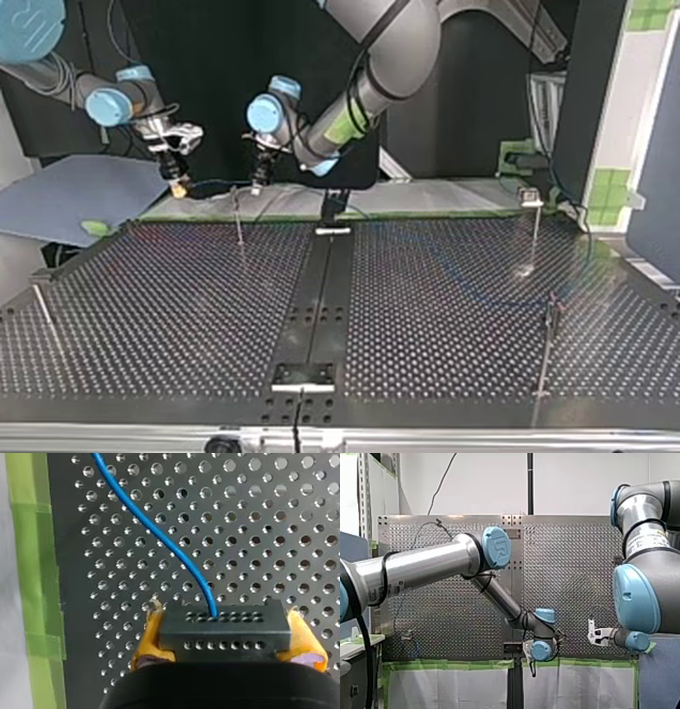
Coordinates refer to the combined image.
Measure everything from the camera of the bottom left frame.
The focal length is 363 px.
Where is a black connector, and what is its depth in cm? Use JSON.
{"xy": [224, 628], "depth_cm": 11.3}
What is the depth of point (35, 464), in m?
0.316
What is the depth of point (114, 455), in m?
0.301
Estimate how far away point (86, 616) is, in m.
0.349
